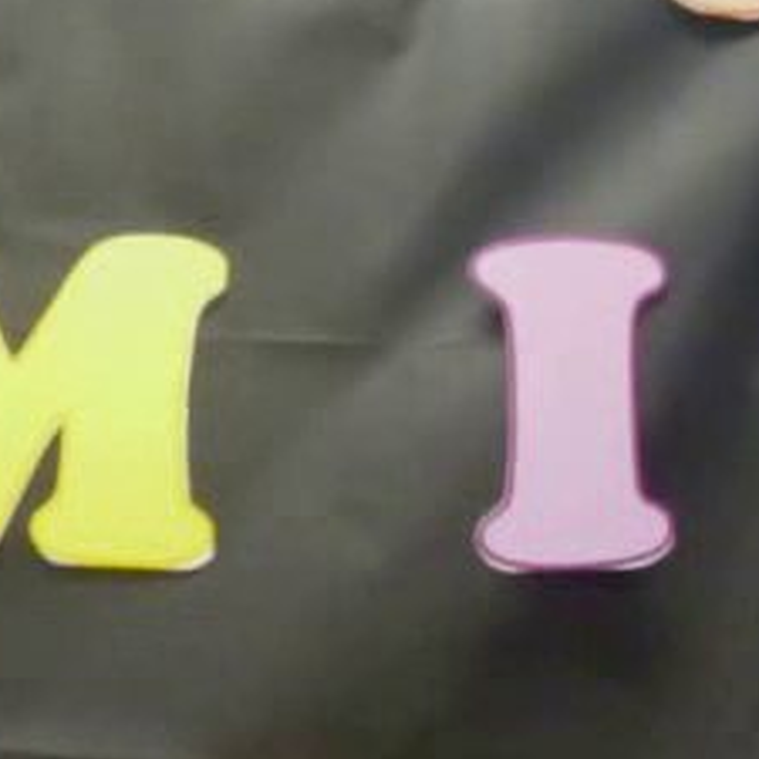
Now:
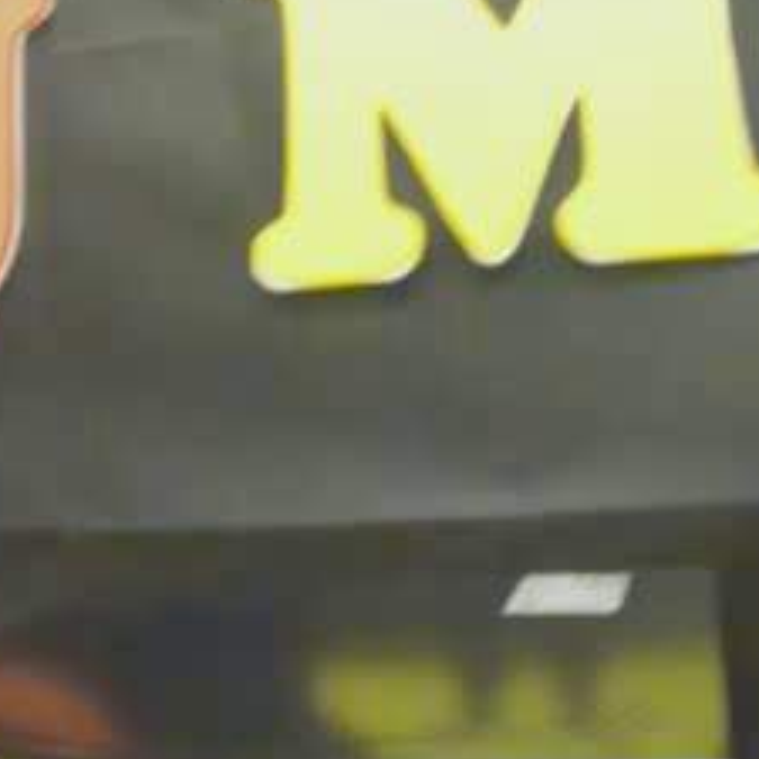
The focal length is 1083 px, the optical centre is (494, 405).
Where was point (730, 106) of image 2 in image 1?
[178, 449]
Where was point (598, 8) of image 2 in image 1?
[88, 352]
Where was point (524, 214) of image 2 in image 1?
[6, 516]
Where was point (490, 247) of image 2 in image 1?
out of view
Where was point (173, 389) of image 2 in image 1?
out of view
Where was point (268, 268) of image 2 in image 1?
out of view
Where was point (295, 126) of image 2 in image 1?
out of view
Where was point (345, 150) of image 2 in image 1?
out of view
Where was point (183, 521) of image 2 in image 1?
out of view
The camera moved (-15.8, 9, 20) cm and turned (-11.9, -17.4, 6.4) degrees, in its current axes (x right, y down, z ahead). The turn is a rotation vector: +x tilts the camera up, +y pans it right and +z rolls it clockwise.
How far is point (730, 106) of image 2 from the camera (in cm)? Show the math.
In image 1: (178, 449)
Lens distortion: too large to triangulate
Depth by eye ≈ 68.8 cm
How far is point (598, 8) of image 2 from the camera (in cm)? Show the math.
In image 1: (88, 352)
Lens distortion: too large to triangulate
Depth by eye ≈ 69.3 cm
